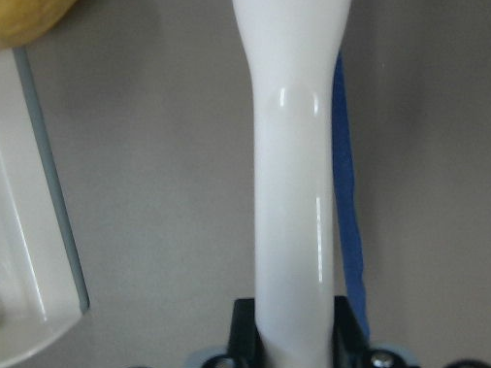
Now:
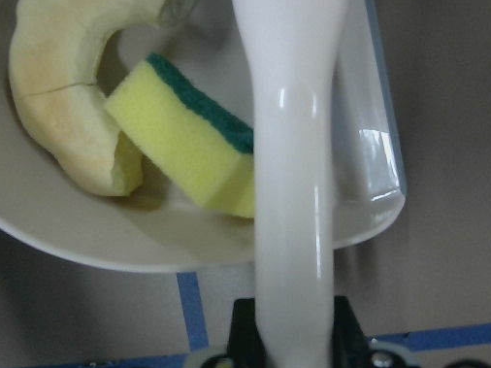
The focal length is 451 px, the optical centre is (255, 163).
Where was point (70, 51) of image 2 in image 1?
out of view
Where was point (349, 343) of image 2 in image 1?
on the gripper
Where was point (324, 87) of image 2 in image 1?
moved
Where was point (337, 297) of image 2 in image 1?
on the gripper
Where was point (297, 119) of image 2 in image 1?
moved
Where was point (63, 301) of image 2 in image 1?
out of view
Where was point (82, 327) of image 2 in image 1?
out of view
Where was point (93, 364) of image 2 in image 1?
out of view
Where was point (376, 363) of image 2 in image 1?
on the gripper
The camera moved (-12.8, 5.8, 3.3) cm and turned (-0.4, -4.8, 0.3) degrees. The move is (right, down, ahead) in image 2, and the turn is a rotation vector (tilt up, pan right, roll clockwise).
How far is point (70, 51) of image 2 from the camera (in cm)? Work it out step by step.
Match in image 1: out of view, so can't triangulate
Depth by eye ≈ 17.0 cm
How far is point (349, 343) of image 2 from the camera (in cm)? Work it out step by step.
Match in image 1: it moves with the camera, so can't triangulate
Depth by eye ≈ 12.6 cm
